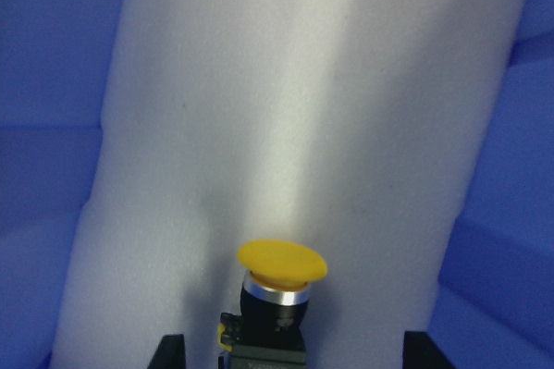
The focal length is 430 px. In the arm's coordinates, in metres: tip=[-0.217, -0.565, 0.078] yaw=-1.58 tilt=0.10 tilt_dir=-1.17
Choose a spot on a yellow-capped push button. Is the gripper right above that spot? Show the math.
Yellow-capped push button: pixel (277, 314)
Spot straight below the gripper: (284, 328)
Gap right in the image: about -0.003 m
Gap up in the image: about 0.006 m
Image right, in the arm's axes = (cos(yaw), sin(yaw)) = (cos(-1.58), sin(-1.58)) = (-0.009, -1.000)
Image up, in the arm's axes = (-sin(yaw), cos(yaw)) = (1.000, -0.009)
Move = gap right * image right + gap up * image up = -0.003 * (-0.009, -1.000) + 0.006 * (1.000, -0.009) = (0.006, 0.003) m
Target = tip + move = (-0.217, -0.565) + (0.006, 0.003) = (-0.211, -0.562) m
Length of the move = sqrt(0.006^2 + 0.003^2) = 0.007 m
Lined up (within 0.02 m)? 0.007 < 0.02, so yes
